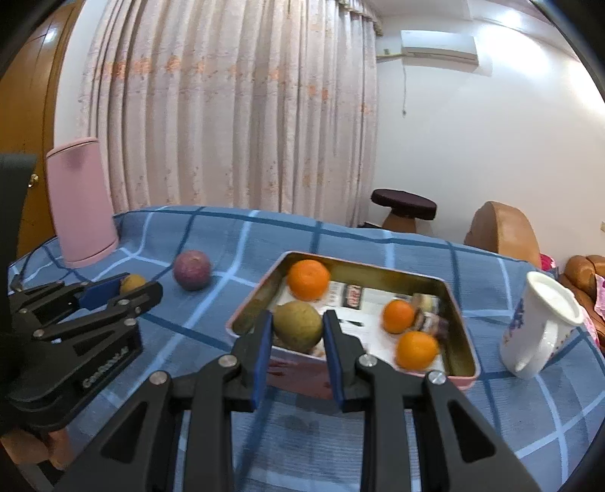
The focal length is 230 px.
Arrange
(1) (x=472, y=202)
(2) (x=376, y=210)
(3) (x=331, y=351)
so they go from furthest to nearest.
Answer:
(2) (x=376, y=210) > (1) (x=472, y=202) > (3) (x=331, y=351)

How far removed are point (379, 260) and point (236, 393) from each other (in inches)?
10.73

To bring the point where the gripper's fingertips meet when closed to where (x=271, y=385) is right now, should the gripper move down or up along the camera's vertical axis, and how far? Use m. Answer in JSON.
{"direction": "down", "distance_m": 0.065}

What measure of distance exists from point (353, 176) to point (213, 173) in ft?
4.69

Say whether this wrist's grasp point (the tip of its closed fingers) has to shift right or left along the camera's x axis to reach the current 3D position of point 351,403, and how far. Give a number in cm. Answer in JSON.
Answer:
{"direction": "right", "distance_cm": 1.7}

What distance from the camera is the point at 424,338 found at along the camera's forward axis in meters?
0.17

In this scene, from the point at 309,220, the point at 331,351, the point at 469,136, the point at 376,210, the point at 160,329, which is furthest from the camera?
the point at 376,210

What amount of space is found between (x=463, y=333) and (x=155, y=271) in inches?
15.43

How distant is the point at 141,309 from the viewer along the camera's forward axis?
0.13 m

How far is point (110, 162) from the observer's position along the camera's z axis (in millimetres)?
691

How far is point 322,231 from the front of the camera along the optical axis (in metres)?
0.33

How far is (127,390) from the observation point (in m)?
0.14

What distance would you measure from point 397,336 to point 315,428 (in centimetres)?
13.1

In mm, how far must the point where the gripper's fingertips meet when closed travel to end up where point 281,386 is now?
74

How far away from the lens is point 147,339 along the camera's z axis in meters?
0.19

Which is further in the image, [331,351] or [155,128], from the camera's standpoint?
[155,128]

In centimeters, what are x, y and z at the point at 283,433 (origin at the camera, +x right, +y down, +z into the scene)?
(-0.8, 12.4, 13.0)

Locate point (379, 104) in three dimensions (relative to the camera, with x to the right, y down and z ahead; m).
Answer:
(0.915, -1.672, 1.985)

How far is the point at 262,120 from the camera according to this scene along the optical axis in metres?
1.18

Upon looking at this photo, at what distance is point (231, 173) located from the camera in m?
1.19

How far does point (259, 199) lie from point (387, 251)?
122.6cm

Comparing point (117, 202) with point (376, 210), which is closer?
point (117, 202)

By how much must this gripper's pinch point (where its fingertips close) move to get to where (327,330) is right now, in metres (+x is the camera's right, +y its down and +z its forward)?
(0.013, -0.004, -0.029)

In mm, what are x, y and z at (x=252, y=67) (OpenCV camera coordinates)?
(-248, -1093, 968)

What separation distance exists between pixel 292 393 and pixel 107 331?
14.1 centimetres

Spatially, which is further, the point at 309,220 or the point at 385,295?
the point at 309,220

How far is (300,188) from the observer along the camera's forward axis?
164.2cm
